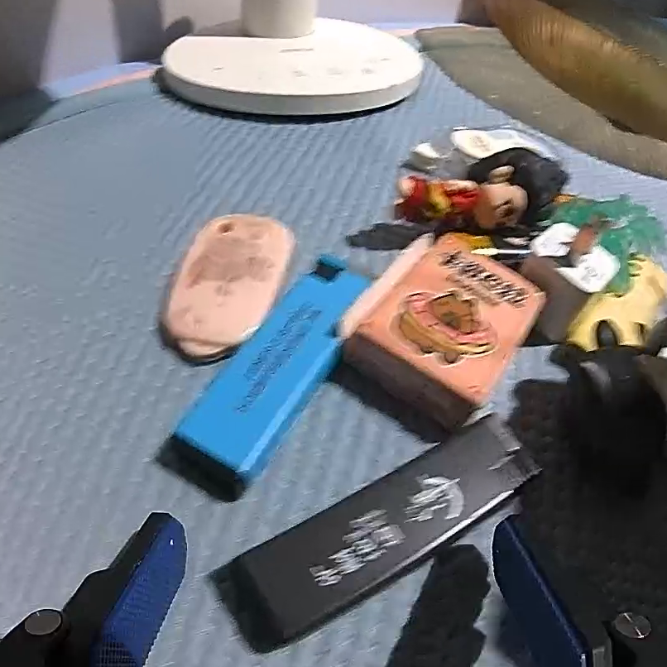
Point to a flat black box. Format: JSON
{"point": [383, 539]}
Looking at the blue box, how wide is it in inches? Format: JSON
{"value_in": 0.9}
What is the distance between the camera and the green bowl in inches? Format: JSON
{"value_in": null}
Can the camera see the orange box right now? Format: JSON
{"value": true}
